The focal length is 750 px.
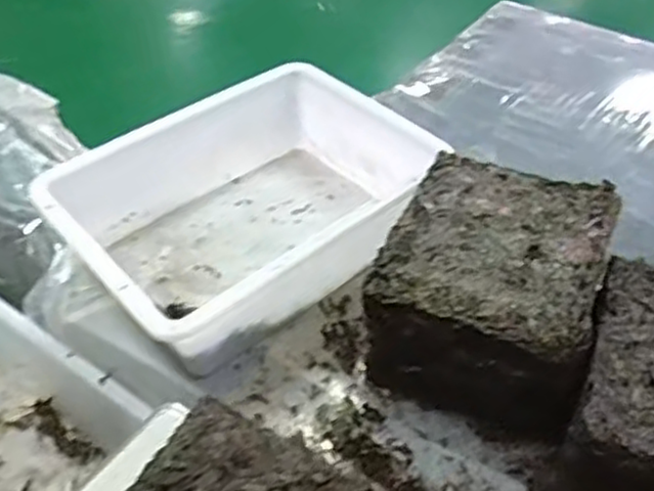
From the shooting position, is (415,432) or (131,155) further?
(131,155)

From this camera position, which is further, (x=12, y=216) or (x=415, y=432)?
(x=12, y=216)

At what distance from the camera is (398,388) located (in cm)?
70.1

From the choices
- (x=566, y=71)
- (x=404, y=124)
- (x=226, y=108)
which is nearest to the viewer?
(x=404, y=124)

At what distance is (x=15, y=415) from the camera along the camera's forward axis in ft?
2.823

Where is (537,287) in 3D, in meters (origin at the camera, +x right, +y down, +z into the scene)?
(0.171, 0.034, 0.603)

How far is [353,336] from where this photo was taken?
74.9 cm

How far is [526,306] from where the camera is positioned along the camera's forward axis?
594 mm

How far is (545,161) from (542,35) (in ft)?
1.237

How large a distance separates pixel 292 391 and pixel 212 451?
18.4 cm

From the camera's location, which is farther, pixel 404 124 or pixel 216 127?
pixel 216 127

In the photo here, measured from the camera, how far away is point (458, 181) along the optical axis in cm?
69.8

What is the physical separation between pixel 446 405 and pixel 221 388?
0.209 m

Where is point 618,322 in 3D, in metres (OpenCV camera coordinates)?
(0.245, 0.065, 0.622)

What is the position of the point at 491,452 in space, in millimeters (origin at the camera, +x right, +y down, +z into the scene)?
(144, 181, 659)

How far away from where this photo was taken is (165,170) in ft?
2.858

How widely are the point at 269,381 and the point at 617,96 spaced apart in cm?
80.8

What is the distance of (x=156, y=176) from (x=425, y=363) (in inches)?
15.80

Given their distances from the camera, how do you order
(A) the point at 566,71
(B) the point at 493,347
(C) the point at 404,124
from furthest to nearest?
1. (A) the point at 566,71
2. (C) the point at 404,124
3. (B) the point at 493,347

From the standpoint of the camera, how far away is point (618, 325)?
0.620m

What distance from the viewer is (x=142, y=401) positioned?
0.753 meters

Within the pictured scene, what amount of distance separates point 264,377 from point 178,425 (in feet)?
0.582

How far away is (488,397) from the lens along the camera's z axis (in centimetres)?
64.9
